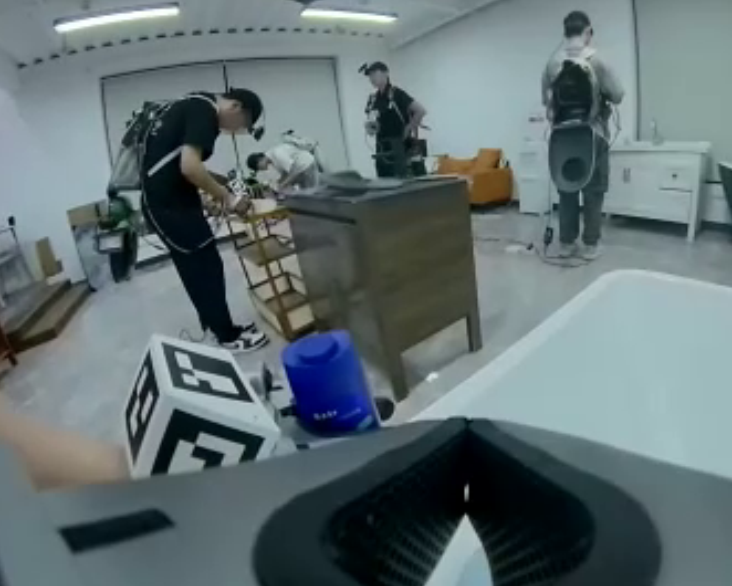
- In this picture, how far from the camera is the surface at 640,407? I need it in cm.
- Close to 53.9 cm.
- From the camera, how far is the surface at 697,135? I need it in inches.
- Roughly 70.4 in from the viewpoint.
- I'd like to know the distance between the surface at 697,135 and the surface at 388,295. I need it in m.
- About 3.197 m, straight-line.
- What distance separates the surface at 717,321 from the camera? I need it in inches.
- Maybe 15.9 in.
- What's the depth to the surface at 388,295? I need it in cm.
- It's about 110.7 cm away.
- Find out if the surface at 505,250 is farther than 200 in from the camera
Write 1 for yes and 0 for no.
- 0
